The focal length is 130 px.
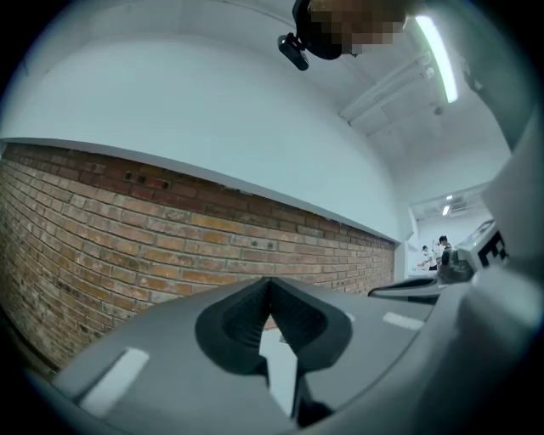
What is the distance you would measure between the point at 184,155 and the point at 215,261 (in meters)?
0.42

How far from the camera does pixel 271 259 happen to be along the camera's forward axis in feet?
1.99

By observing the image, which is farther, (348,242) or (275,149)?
(348,242)

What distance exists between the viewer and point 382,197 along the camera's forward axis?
1370 mm

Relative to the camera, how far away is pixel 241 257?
541mm

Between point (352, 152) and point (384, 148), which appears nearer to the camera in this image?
point (352, 152)

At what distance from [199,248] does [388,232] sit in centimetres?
193.7

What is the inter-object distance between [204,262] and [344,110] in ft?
6.39

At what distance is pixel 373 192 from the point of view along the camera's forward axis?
1176 mm

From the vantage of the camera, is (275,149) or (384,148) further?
(384,148)

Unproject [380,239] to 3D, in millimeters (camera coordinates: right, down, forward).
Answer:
(1463, 296, 1425)

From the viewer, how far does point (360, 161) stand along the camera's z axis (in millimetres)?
1161

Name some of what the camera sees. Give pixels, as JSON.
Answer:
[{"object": "ceiling light strip", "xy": [436, 55]}]

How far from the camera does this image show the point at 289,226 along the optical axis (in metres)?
0.70

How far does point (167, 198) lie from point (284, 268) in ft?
2.05

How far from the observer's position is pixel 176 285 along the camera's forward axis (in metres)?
0.39

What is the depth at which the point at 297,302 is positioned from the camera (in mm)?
72

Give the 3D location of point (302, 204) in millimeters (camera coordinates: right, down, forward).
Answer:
(152, -66, 637)
